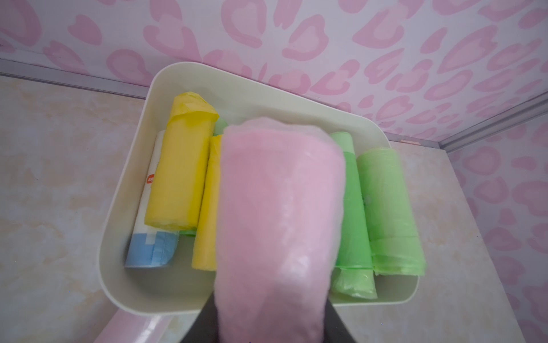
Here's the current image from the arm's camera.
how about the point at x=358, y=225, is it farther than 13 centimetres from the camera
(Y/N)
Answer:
Y
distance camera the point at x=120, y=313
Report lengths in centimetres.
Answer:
17.1 centimetres
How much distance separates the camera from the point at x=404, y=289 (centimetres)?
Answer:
24.3 centimetres
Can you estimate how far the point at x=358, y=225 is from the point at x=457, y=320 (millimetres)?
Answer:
352 millimetres
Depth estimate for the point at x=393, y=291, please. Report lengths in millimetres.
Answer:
241 millimetres
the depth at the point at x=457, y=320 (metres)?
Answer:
0.346 metres
